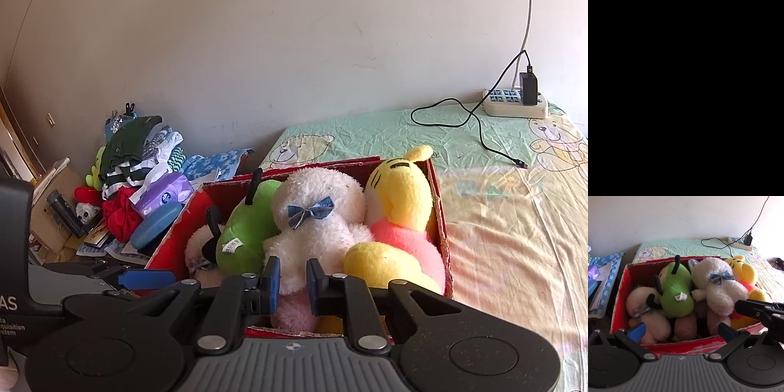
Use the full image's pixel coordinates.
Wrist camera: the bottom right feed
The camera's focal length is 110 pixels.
Depth of the red cardboard box at (619, 300) from the viewer? Don't use digits. eighteen centimetres
For this image, determine the depth of the blue bow at (718, 278). Don't use digits. eighteen centimetres
What is the distance between the camera and the spot at pixel (646, 324)? Don't use digits. nineteen centimetres
Please report the distance between the lens and the power strip at (740, 243). Don't use digits. fifty-nine centimetres
Tell me which of the spot at pixel (751, 369) and the spot at pixel (653, 224) is more distant from the lens. the spot at pixel (653, 224)
Compare the spot at pixel (712, 235) with the spot at pixel (616, 267): which one is closer to the camera? the spot at pixel (616, 267)
78 centimetres — is the spot at pixel (653, 217) closer than that to the camera? True or false? true
distance from camera to the spot at pixel (721, 276)? Don't use digits. eighteen centimetres
